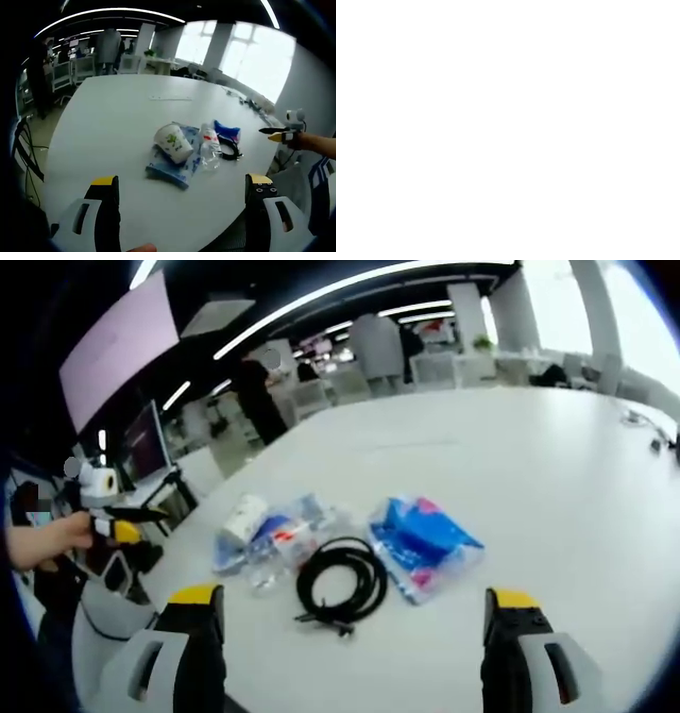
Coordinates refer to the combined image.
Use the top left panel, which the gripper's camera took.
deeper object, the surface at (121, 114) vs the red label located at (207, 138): surface at (121, 114)
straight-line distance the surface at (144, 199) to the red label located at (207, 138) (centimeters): 23
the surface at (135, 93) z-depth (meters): 0.56
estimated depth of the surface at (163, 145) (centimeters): 25
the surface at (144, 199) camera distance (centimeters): 18
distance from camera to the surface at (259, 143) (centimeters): 49
